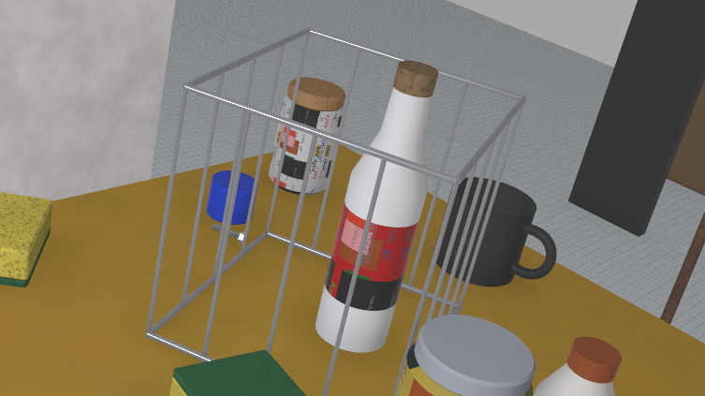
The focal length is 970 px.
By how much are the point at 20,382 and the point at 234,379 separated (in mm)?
147

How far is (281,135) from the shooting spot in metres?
0.993

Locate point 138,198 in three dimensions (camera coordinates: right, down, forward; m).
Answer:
(-0.206, 0.000, 0.929)

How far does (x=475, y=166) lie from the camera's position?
2.125 feet

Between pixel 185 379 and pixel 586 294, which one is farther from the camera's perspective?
pixel 586 294

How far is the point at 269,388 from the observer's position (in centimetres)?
64.5

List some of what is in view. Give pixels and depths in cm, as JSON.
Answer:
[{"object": "cylinder", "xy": [221, 193], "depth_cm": 90.8}, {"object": "sponge", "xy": [0, 239], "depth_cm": 74.8}, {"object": "mug", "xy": [496, 237], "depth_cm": 89.8}, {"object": "jar", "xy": [315, 112], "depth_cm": 97.1}]

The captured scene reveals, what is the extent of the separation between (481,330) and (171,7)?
84.3 centimetres

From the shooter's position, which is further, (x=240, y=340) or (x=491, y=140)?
(x=240, y=340)

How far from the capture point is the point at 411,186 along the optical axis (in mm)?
721

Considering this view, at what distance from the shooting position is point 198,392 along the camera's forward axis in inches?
24.57

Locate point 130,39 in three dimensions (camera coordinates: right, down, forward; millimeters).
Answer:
(-299, -213, 1298)

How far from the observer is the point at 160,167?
2932 millimetres

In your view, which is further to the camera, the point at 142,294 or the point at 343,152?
the point at 343,152

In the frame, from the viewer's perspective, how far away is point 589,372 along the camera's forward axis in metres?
0.585

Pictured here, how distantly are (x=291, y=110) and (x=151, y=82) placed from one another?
556 mm

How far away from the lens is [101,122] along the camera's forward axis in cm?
132.3

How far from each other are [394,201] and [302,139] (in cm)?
28.1
